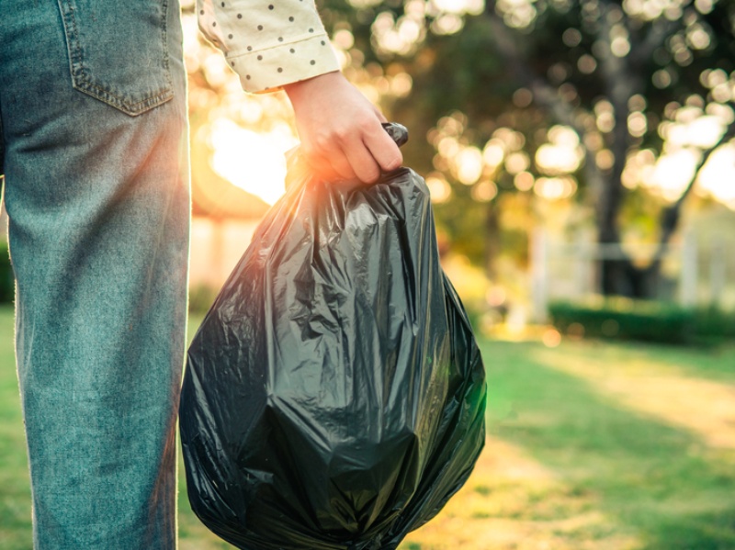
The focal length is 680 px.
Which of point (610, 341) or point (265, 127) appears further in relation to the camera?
point (265, 127)

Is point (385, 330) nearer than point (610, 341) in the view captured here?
Yes

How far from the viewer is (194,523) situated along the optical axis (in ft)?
6.90

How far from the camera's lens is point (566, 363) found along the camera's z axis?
21.2 ft

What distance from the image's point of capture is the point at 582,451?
123 inches

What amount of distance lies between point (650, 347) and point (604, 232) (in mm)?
3478

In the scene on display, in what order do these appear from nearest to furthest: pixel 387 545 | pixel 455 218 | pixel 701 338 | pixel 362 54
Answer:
1. pixel 387 545
2. pixel 701 338
3. pixel 362 54
4. pixel 455 218

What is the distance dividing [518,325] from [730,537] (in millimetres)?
11198

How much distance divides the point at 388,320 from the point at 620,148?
10.9m

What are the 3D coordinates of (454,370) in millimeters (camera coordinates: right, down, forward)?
(147, 161, 1155)

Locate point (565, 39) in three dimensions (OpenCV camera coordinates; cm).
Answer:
(380, -452, 1314)

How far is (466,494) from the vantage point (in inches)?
96.0

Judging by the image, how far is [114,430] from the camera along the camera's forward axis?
3.10 ft

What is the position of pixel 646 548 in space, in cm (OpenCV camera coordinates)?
(80, 78, 195)

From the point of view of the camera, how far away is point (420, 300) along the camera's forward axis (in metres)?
1.07

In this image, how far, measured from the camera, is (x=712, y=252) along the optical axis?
10805 mm

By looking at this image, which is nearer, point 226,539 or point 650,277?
point 226,539

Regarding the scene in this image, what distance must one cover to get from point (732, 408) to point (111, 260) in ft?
14.6

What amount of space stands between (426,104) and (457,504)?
13.1 meters

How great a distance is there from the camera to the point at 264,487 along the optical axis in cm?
98

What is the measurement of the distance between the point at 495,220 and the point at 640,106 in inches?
464

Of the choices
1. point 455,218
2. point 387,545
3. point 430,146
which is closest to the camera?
point 387,545

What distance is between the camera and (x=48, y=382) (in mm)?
925
